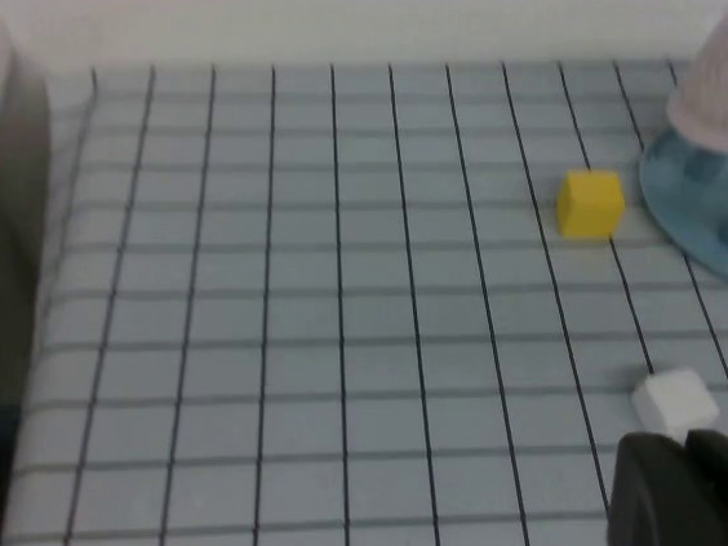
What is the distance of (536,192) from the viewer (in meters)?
0.664

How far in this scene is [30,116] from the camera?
2.445 ft

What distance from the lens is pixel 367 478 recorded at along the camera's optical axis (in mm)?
482

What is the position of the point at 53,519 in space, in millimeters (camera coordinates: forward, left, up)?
(457, 179, -142)

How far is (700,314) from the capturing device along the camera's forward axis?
0.584 m

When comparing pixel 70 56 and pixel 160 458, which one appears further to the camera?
pixel 70 56

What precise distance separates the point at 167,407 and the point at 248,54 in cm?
34.4

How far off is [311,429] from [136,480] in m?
0.110

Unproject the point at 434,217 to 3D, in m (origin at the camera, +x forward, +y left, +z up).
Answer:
(0.644, -0.058, 0.046)

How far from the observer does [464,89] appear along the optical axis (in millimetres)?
759

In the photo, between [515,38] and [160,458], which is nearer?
[160,458]

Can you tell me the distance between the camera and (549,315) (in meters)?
0.578

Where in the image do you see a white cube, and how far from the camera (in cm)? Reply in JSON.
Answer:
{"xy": [671, 400], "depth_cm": 50.7}

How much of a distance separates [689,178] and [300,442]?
16.15 inches

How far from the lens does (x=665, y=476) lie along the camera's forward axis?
97mm

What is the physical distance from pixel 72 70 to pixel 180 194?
17.1 centimetres

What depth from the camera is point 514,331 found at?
56.6 centimetres
